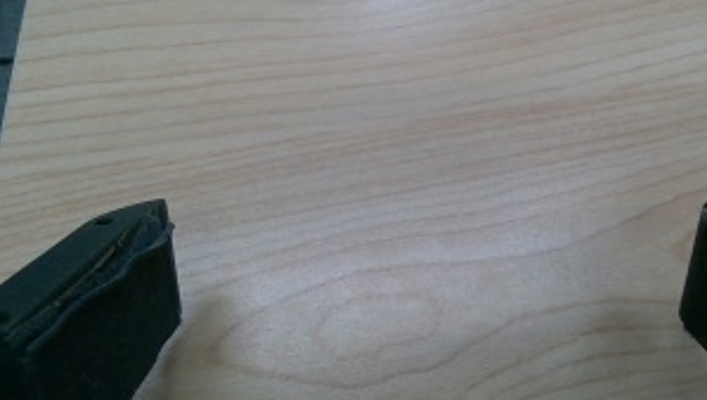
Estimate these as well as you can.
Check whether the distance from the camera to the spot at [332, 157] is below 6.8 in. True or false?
true
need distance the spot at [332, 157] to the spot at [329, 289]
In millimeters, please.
34 mm
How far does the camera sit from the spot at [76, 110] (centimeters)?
13.6 cm
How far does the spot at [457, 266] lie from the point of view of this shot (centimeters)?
11.3 cm
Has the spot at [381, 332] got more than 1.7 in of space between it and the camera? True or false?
true
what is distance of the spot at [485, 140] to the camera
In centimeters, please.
12.9 cm
